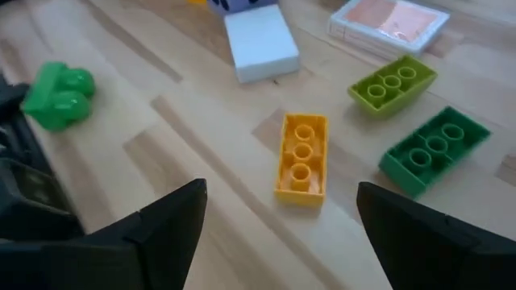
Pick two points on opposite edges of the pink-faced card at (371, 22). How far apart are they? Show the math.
Actual size: about 9.3 cm
Edges: (335, 12), (431, 40)
Size in the image = sqrt((431 - 335)^2 + (40 - 12)^2) = 100 px
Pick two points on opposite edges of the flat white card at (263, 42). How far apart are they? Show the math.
Actual size: about 5.9 cm
Edges: (230, 50), (291, 36)
Size in the image = sqrt((291 - 230)^2 + (50 - 36)^2) = 63 px
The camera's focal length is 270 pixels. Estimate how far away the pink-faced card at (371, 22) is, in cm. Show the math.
Depth = focal length * actual size / size in the image = 270 * 9.3 / 100 = 25.1 cm
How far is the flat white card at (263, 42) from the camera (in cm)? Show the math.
Depth = focal length * actual size / size in the image = 270 * 5.9 / 63 = 25.3 cm
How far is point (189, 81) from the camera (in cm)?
26.4
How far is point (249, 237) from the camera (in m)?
0.17
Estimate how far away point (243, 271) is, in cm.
16.2
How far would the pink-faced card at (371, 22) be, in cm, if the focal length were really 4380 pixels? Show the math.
Depth = focal length * actual size / size in the image = 4380 * 9.3 / 100 = 407.3 cm
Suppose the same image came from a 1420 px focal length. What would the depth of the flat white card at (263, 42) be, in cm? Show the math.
Depth = focal length * actual size / size in the image = 1420 * 5.9 / 63 = 133.0 cm
